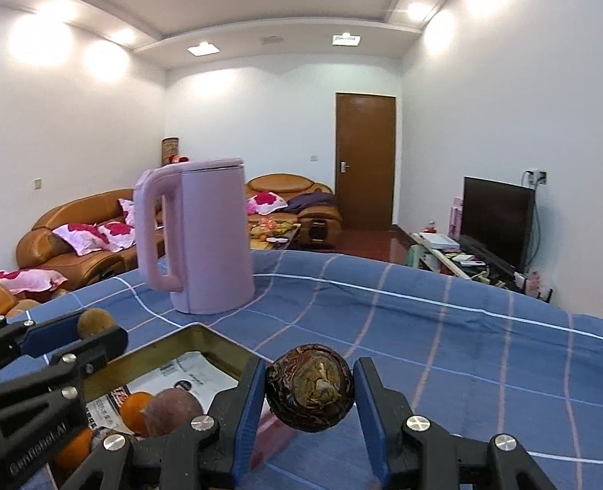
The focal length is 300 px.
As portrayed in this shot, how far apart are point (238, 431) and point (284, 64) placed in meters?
4.73

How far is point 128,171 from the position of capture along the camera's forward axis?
3.35 m

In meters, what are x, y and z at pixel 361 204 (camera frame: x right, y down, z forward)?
(0.874, -0.597, 4.318)

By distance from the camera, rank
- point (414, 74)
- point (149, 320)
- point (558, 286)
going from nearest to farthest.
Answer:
1. point (149, 320)
2. point (558, 286)
3. point (414, 74)

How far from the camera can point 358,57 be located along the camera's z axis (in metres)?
3.82

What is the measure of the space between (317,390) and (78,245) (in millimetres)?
2384

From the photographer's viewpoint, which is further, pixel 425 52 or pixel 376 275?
pixel 425 52

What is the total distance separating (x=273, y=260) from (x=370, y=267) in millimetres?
169

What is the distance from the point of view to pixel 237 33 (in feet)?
10.26

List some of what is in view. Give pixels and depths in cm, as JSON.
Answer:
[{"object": "kiwi", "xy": [94, 322], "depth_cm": 14.3}, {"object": "dark wrinkled passion fruit", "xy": [310, 389], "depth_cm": 10.1}, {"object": "tin", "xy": [216, 342], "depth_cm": 28.3}]

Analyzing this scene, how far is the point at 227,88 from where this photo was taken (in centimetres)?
401.4

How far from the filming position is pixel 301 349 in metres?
0.12

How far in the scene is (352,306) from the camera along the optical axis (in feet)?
1.27

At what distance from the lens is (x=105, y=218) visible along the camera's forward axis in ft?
8.32

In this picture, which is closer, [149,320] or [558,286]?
[149,320]

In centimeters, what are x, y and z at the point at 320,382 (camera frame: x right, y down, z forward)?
(0.7, 5.0, 10.3)

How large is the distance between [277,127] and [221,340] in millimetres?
4245

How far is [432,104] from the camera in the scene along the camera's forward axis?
9.053 ft
